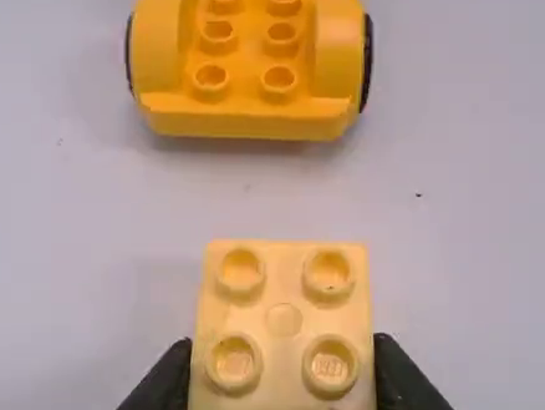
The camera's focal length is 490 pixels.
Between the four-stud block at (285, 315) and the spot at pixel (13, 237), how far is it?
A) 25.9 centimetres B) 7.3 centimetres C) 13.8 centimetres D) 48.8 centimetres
B
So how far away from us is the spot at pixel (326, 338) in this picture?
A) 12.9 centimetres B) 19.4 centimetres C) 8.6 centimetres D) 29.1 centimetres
C
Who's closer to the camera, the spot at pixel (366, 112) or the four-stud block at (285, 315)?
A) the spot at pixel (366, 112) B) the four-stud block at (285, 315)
B
